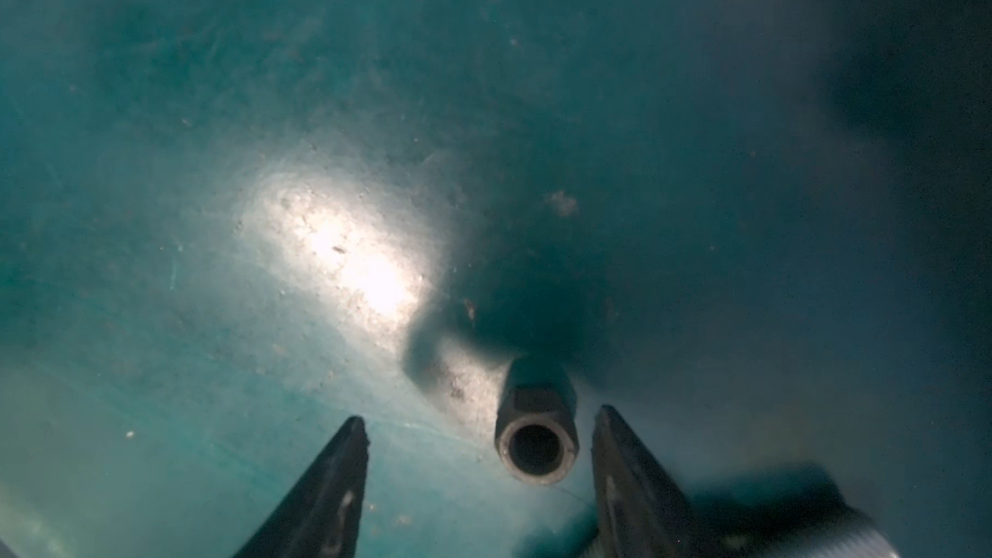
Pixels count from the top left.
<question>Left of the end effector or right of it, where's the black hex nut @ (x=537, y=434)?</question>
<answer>Right.</answer>
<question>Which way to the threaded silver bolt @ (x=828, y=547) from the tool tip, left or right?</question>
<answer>Right.</answer>
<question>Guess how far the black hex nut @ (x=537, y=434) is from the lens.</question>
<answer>Roughly 10.2 cm.</answer>
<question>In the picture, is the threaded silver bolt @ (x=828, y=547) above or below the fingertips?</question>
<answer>Below.</answer>
